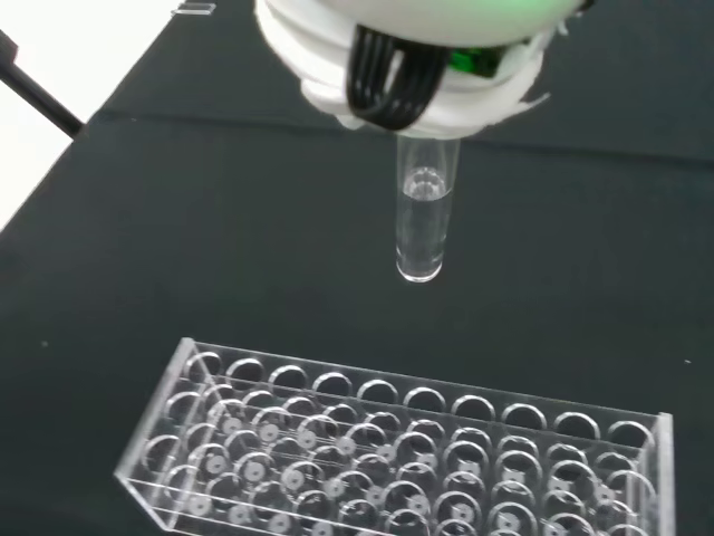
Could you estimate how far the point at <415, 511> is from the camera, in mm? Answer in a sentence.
The depth is 368 mm.

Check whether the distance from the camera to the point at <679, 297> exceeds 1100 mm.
No

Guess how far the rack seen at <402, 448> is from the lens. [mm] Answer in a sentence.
The rack seen at <402, 448> sits about 391 mm away.

